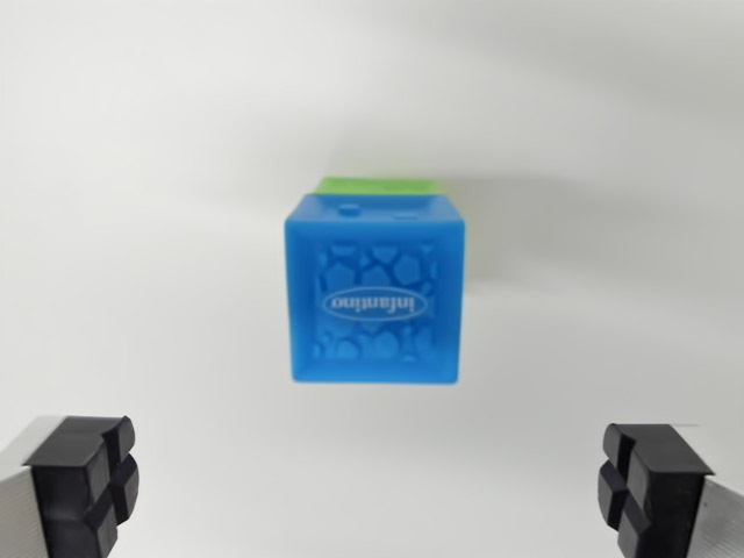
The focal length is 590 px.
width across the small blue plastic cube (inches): 2
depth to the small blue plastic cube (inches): 7
